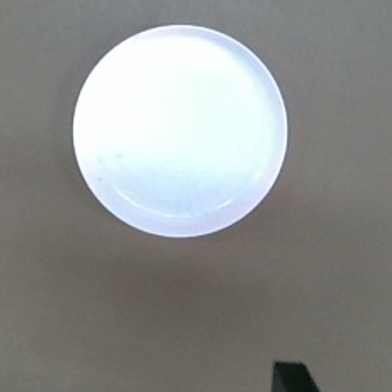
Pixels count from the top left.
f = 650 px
- Compared with the spot at pixel column 281, row 384, is the pink plate at pixel column 179, row 129 closer to the camera? Write 1 for yes and 0 for no.
= 0
- Estimate, in the real 3D scene, the distance from the spot at pixel column 192, row 89 to the pink plate at pixel column 179, row 129. I need it in millimeters.
= 37
- dist the spot at pixel column 7, row 156 to the spot at pixel column 269, row 43, in millimeters?
= 256
- I'd like the distance from the camera to the spot at pixel column 211, row 12. I need it in millimeters.
= 554
- Is the spot at pixel column 192, row 89 less than 230 mm out from the lens? Write 1 for yes and 0 for no.
= 0
- Would the spot at pixel column 7, row 156 be more than 1400 mm from the camera in this shot? Write 1 for yes and 0 for no.
= 0
